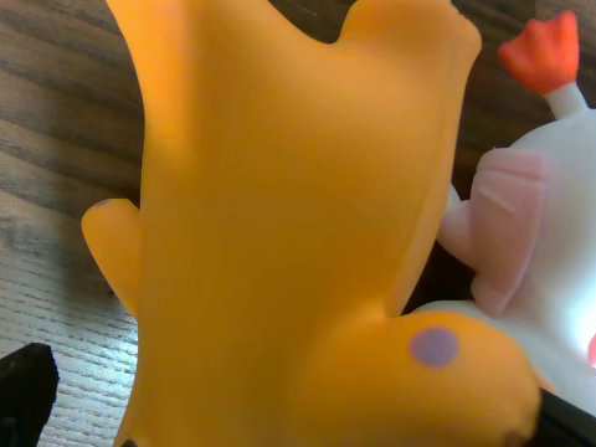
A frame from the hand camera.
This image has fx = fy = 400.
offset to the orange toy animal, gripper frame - Right 5 mm, up 33 mm, back 6 mm
